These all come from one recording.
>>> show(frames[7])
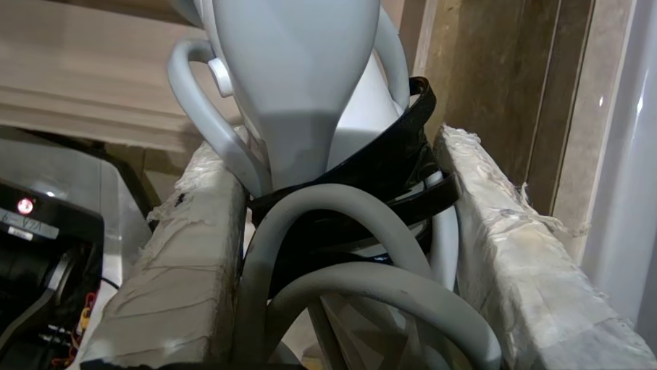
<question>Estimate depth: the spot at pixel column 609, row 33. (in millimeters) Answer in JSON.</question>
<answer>{"answer_mm": 488}</answer>
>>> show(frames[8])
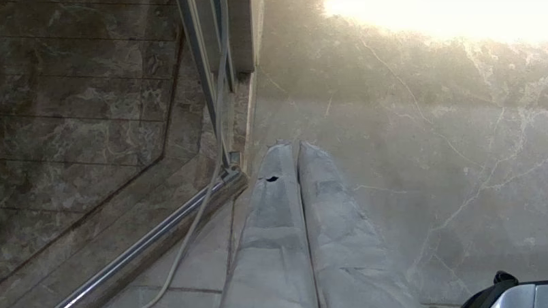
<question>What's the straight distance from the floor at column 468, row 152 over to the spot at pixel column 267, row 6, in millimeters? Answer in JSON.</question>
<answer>{"answer_mm": 432}</answer>
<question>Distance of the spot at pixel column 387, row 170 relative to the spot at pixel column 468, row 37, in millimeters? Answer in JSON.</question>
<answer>{"answer_mm": 302}</answer>
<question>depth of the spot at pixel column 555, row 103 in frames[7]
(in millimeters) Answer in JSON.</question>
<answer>{"answer_mm": 524}</answer>
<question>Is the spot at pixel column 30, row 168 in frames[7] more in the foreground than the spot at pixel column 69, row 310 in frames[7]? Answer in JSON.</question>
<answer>{"answer": true}</answer>
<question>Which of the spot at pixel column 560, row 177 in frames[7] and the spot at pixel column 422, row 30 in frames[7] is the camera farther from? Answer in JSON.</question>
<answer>{"answer": "spot at pixel column 422, row 30 in frames[7]"}</answer>
